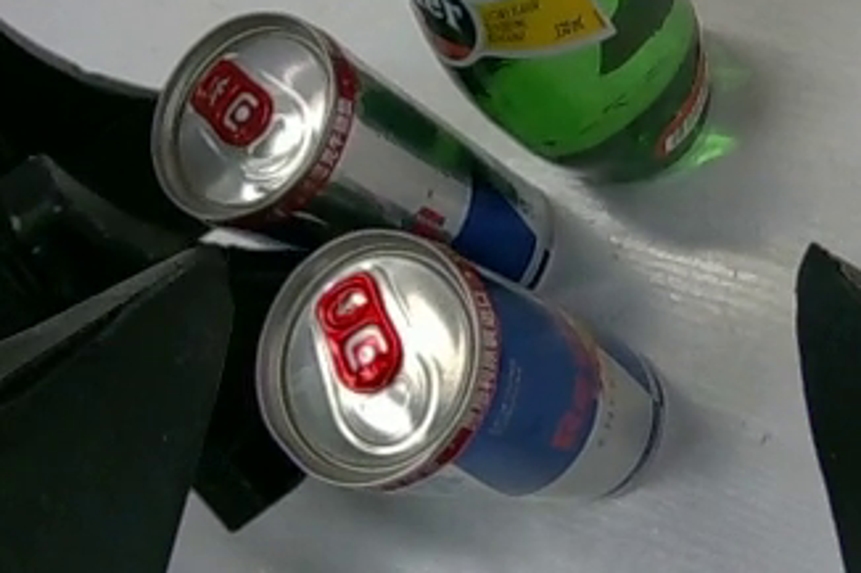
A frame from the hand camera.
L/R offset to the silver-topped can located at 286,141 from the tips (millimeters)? Left by 53 millimeters.
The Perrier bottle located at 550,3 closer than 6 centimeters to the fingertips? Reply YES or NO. NO.
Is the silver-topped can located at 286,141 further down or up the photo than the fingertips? Up.
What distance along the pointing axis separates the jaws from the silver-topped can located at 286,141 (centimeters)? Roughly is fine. 7 centimeters.
